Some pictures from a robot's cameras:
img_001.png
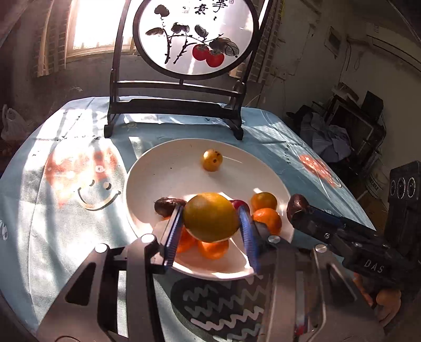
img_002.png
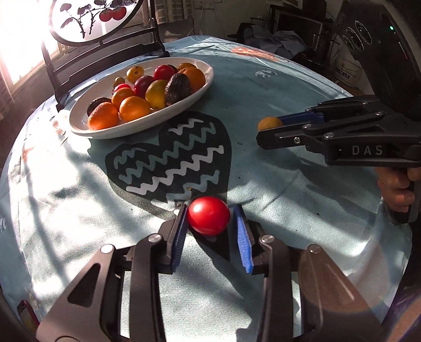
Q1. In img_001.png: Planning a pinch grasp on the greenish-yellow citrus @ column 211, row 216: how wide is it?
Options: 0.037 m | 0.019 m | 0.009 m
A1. 0.037 m

